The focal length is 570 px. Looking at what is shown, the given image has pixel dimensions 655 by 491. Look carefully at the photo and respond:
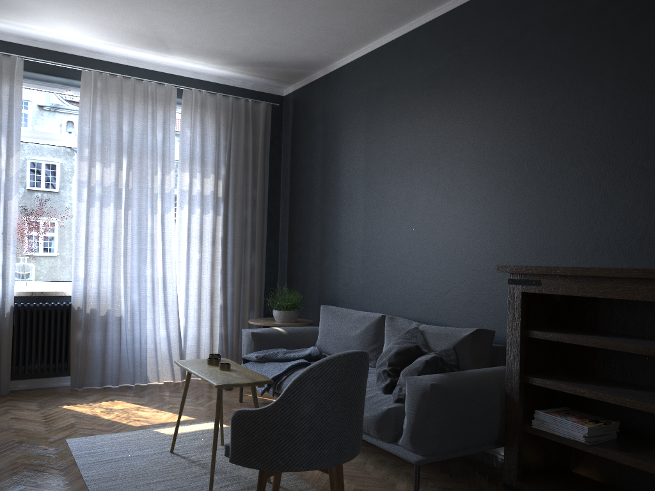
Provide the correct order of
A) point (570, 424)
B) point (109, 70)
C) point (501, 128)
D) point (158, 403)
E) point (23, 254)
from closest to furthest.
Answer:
point (570, 424) → point (501, 128) → point (158, 403) → point (23, 254) → point (109, 70)

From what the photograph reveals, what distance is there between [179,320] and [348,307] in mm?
1640

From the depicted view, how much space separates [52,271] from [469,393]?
400 cm

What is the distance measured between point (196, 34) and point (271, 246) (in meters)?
2.27

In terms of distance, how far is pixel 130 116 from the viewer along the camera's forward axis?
16.8ft

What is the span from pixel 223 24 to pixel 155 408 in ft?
9.94

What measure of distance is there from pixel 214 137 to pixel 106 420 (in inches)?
111

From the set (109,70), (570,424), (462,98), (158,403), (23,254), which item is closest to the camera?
(570,424)

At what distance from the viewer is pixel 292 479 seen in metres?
3.00

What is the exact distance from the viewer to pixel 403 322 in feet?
12.7

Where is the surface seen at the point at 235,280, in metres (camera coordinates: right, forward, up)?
(-0.92, 5.66, -0.26)

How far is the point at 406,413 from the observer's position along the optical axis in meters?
2.84

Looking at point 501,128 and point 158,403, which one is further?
point 158,403

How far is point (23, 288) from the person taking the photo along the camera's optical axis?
15.8 feet

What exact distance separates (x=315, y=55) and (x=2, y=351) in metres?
3.62

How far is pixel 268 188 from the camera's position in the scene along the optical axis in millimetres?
6061

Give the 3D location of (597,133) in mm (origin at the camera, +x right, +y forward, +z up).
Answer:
(1422, 2985, 635)

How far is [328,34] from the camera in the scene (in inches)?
181

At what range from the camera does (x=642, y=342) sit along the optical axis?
2496 mm

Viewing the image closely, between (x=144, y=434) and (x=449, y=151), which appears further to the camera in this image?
(x=449, y=151)

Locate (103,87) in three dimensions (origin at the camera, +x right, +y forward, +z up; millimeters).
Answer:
(-1963, 4981, 1464)

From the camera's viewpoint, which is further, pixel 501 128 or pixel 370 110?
pixel 370 110

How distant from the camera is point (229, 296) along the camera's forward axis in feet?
18.5
